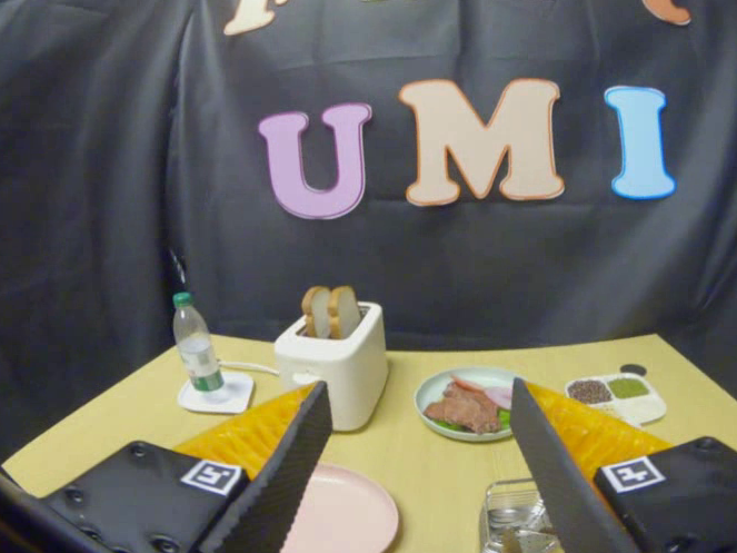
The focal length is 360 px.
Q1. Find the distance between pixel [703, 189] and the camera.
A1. Approximately 54.5 cm

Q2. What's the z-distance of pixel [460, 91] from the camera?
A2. Approximately 68.3 cm

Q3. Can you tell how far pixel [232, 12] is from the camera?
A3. Approximately 77.5 cm

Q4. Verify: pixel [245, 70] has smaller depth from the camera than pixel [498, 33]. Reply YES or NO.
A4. NO

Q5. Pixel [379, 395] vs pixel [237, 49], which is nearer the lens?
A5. Pixel [379, 395]

